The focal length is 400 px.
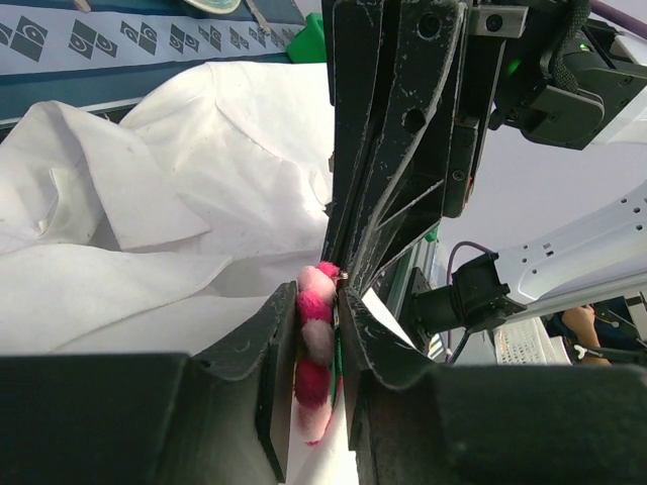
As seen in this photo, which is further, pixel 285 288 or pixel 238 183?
pixel 238 183

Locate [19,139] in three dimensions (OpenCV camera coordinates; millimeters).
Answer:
(-166, -58, 212)

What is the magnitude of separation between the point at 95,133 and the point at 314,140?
31.5 cm

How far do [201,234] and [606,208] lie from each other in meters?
0.416

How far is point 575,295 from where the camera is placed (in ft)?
2.603

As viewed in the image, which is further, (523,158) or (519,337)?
(519,337)

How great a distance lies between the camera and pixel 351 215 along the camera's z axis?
6.22 inches

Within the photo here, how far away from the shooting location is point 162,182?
27.7 cm

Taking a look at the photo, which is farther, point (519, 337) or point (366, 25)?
point (519, 337)

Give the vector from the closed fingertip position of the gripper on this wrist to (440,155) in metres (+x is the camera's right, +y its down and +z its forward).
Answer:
(0.053, -0.060, 0.025)

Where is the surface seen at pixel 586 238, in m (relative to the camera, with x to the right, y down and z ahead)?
(0.282, -0.008, 0.421)

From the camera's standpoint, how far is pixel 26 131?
0.216m

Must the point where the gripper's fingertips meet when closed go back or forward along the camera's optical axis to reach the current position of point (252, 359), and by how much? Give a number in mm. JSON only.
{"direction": "back", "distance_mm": 67}

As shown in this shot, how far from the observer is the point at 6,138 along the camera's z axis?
8.17 inches

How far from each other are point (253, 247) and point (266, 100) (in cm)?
20.0

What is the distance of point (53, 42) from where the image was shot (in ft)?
0.843

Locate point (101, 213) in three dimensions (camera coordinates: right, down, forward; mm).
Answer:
(-132, -19, 231)

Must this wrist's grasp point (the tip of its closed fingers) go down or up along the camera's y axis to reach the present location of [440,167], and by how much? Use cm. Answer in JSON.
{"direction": "up", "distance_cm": 5.5}

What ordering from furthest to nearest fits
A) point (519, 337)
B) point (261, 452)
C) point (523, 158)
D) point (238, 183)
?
point (519, 337), point (523, 158), point (238, 183), point (261, 452)

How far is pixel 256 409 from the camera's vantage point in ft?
0.207

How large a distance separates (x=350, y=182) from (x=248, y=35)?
0.414m

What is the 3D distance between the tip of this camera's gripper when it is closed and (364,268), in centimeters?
2.5

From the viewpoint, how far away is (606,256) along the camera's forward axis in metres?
0.415

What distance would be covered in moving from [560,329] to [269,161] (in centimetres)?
143.3

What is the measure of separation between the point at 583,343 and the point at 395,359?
1.574m

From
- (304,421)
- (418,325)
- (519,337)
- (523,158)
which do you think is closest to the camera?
(304,421)

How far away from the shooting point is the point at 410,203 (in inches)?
6.81
